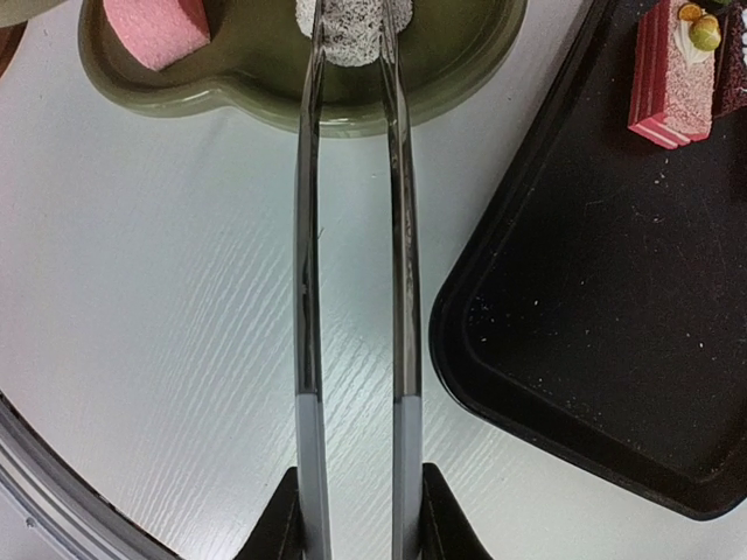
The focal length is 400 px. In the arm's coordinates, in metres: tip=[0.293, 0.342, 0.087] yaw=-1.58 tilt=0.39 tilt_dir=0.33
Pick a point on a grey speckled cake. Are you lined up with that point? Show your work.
Grey speckled cake: at (350, 26)
Spot straight below the gripper: (389, 374)
Error right in the image ≈ -0.009 m
Error up in the image ≈ 0.145 m
Image right, in the arm's axes = (cos(yaw), sin(yaw)) = (cos(-1.58), sin(-1.58)) = (-0.009, -1.000)
Image up, in the arm's axes = (-sin(yaw), cos(yaw)) = (1.000, -0.009)
Move = error right × image right + error up × image up = -0.009 × (-0.009, -1.000) + 0.145 × (1.000, -0.009) = (0.145, 0.008) m
New position = tip + move = (0.293, 0.342) + (0.145, 0.008) = (0.438, 0.350) m
Distance to move = √(0.145² + 0.008²) = 0.145 m
Lined up (within 0.02 m)? 0.145 ≥ 0.02, so no
